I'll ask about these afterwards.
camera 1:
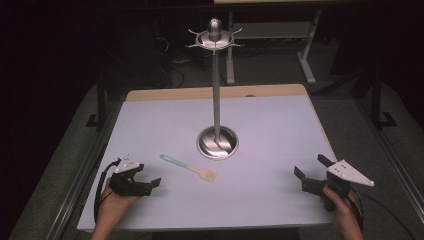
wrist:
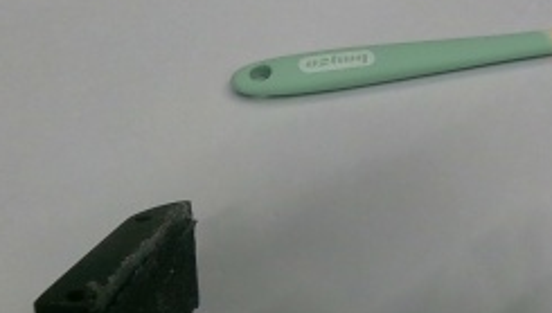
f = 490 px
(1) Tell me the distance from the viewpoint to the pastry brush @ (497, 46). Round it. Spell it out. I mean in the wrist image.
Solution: Seventeen centimetres
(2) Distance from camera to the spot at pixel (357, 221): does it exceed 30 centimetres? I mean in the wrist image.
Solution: No
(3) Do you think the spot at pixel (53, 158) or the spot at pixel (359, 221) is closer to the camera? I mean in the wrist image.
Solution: The spot at pixel (359, 221)
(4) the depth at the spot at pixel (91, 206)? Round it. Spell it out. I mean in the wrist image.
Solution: Sixteen centimetres
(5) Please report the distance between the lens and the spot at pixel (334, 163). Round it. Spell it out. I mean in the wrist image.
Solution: Sixteen centimetres
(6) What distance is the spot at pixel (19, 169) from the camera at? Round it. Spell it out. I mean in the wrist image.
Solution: Seventeen centimetres
